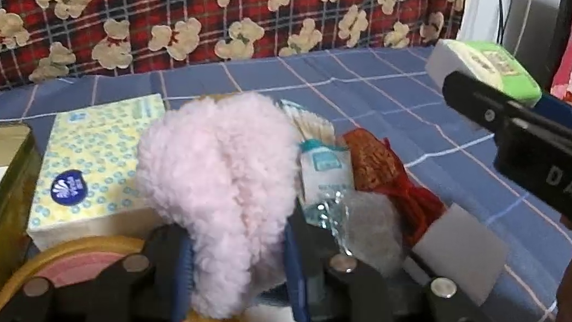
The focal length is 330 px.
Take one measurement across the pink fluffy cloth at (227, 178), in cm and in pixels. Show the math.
Actual size ≈ 6.8 cm
Edges: (192, 101), (275, 285)
Size in the image = √((275 − 192)² + (285 − 101)²) = 202 px
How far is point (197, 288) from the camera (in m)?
0.095
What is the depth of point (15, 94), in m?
0.380
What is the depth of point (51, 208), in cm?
15.3
